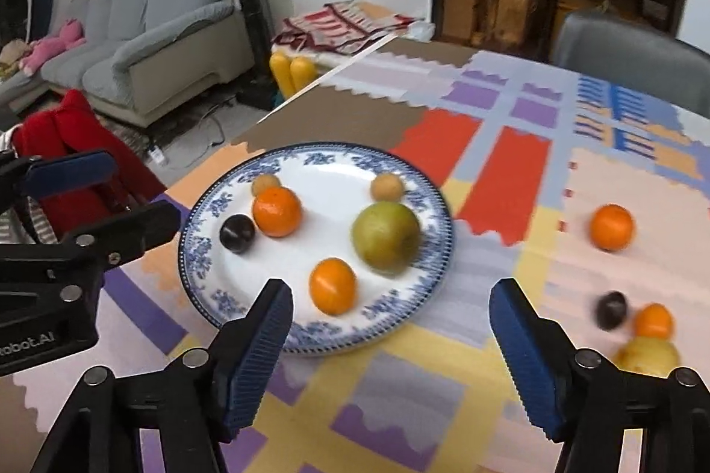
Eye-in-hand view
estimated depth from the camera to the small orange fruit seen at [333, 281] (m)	0.222
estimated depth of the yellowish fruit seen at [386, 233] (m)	0.235
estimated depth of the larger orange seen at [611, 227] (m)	0.257
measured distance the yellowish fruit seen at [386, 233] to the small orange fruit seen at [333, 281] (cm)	4.6
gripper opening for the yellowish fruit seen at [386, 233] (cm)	4.6
